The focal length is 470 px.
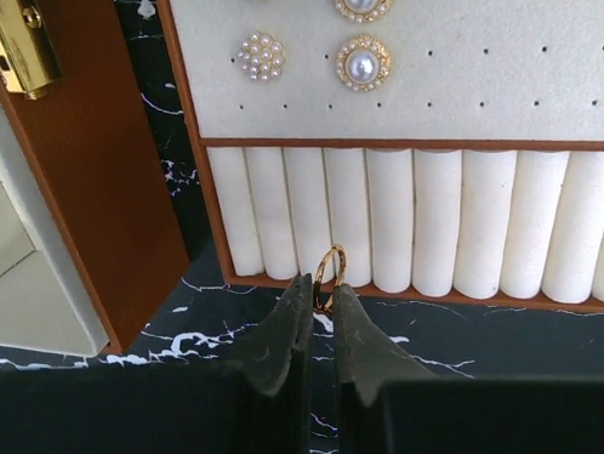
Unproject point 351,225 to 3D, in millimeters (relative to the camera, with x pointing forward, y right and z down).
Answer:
(167, 18, -1)

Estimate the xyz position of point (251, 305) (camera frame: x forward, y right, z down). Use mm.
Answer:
(232, -24, 38)

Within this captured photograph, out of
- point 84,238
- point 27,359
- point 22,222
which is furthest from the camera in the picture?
point 27,359

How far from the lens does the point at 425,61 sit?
128 millimetres

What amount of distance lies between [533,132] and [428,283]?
6.4 centimetres

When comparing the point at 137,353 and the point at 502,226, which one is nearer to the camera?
the point at 502,226

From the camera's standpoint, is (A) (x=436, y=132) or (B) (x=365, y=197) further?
(B) (x=365, y=197)

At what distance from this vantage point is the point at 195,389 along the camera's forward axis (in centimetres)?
3.9

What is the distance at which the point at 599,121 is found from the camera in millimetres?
123

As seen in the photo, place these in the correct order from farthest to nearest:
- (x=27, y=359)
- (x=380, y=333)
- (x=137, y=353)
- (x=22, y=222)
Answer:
(x=27, y=359)
(x=137, y=353)
(x=22, y=222)
(x=380, y=333)

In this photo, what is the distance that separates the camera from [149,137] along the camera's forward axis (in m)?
0.190

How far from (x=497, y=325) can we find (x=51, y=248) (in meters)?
0.174

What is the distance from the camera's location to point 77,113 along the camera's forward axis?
15.2 cm

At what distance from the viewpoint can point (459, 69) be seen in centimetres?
12.7

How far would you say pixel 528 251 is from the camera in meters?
0.152

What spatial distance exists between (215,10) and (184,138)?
2.53 inches

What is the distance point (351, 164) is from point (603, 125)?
0.240ft

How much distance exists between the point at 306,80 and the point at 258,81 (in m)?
0.015

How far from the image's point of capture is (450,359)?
0.218m

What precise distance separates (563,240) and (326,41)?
9.7 cm

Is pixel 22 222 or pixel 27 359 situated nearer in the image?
pixel 22 222

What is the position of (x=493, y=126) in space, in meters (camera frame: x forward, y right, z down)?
(0.132, 0.055, -0.029)

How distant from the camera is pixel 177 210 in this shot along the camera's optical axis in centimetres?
21.2
